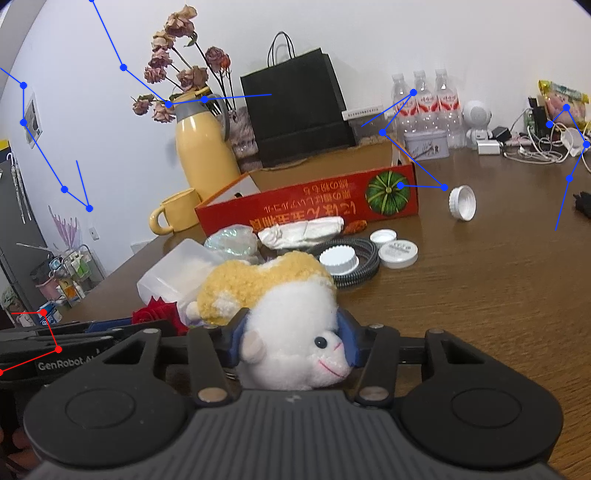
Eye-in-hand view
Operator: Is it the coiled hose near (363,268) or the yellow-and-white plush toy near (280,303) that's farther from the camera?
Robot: The farther one is the coiled hose.
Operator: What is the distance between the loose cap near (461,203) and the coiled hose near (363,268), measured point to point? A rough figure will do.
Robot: My estimate is 159mm.
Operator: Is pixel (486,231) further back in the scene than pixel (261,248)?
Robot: no
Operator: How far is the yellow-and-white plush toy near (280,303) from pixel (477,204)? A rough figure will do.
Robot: Best guess: 326mm.
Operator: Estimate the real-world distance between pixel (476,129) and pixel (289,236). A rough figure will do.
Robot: My estimate is 624mm.
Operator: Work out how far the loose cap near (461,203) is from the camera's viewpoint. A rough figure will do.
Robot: It's about 282mm away.
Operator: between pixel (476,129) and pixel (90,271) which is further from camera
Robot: My answer is pixel (90,271).
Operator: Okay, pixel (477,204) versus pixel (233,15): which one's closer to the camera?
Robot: Pixel (477,204).
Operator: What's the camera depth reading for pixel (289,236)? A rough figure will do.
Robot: I'd estimate 331mm.
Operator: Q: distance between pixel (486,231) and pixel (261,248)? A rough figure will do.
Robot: 278mm or so.
